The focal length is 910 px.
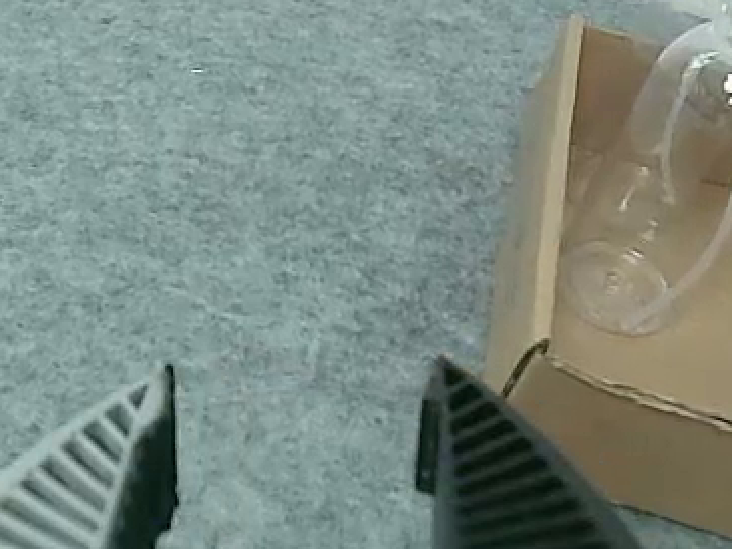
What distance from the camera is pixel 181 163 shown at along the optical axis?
1.056 feet

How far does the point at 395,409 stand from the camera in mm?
268

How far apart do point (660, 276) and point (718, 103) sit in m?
0.088

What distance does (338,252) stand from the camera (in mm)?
307

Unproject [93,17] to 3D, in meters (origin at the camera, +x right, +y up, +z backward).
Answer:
(-0.116, 0.110, -0.375)

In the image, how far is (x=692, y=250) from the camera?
0.341 metres

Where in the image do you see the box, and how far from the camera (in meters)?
(720, 431), 0.224 meters

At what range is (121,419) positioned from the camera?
4.40 inches

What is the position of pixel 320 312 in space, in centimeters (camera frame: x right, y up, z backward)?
(-1.4, -1.2, -28.7)

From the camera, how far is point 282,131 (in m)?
0.345

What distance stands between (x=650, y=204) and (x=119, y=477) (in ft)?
0.909

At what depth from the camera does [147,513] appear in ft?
0.351

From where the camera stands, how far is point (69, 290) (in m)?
0.273

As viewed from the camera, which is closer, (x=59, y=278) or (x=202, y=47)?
(x=59, y=278)

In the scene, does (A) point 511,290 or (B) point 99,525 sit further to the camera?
(A) point 511,290

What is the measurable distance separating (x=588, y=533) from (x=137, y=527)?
4.8 centimetres

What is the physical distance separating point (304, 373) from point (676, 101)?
0.427 feet
